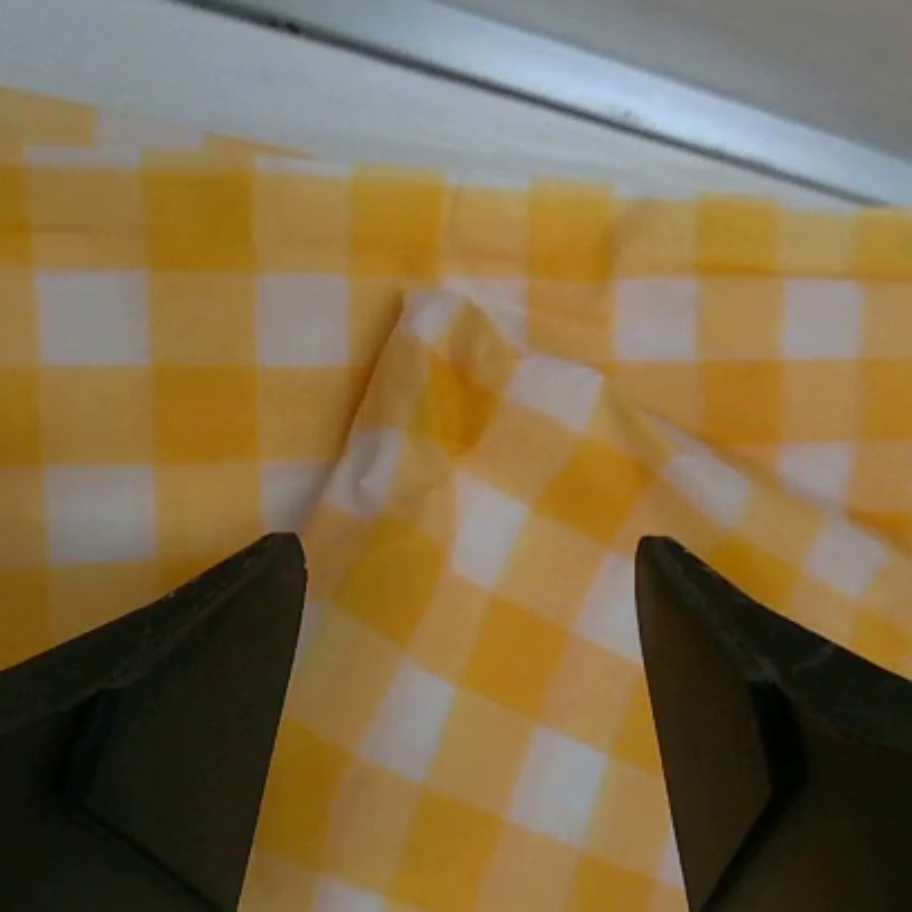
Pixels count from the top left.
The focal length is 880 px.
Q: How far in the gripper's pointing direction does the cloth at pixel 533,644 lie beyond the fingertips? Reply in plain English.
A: Approx. 26 mm.
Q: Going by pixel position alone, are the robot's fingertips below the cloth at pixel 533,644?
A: No.
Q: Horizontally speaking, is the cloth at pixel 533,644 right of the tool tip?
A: yes
